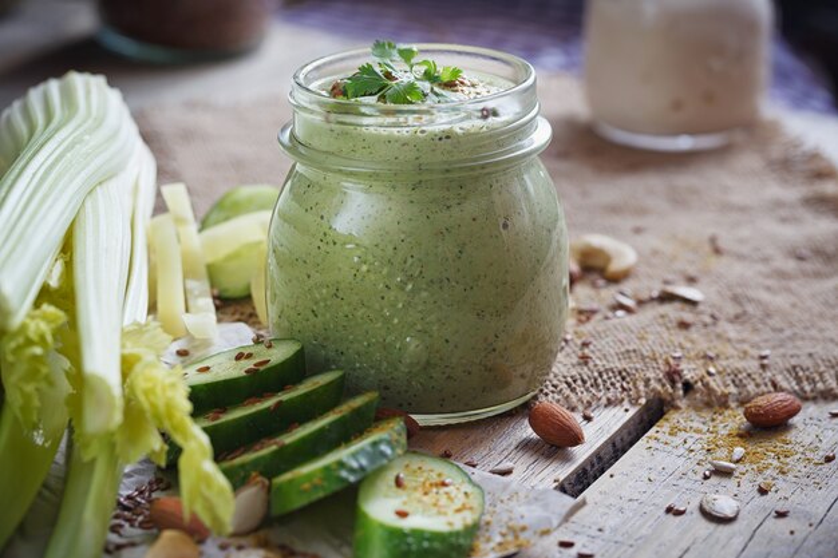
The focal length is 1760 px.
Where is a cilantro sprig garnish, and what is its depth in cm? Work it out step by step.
Pixel: (398, 78)
Edges: (332, 84), (462, 74)
Span in pixels = √((462 − 332)² + (84 − 74)²) = 130 px
Physical span ≈ 4.3 cm
Depth = focal length × physical span ÷ span in pixels = 1760 × 4.3 ÷ 130 = 58.2 cm
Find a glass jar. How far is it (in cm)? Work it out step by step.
Pixel: (421, 240)
Edges: (367, 52), (458, 419)
Span in pixels = √((458 − 367)² + (419 − 52)²) = 378 px
Physical span ≈ 12.2 cm
Depth = focal length × physical span ÷ span in pixels = 1760 × 12.2 ÷ 378 = 56.8 cm
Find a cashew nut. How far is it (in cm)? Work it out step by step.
Pixel: (604, 256)
Edges: (570, 244), (633, 265)
Span in pixels = √((633 − 570)² + (265 − 244)²) = 66 px
Physical span ≈ 2.8 cm
Depth = focal length × physical span ÷ span in pixels = 1760 × 2.8 ÷ 66 = 74.7 cm
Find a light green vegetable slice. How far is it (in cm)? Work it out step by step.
Pixel: (236, 253)
Edges: (222, 297), (249, 213)
Span in pixels = √((249 − 222)² + (297 − 213)²) = 88 px
Physical span ≈ 3.5 cm
Depth = focal length × physical span ÷ span in pixels = 1760 × 3.5 ÷ 88 = 70.0 cm
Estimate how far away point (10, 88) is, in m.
1.009
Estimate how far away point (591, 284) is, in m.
0.725
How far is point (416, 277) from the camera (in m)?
0.560
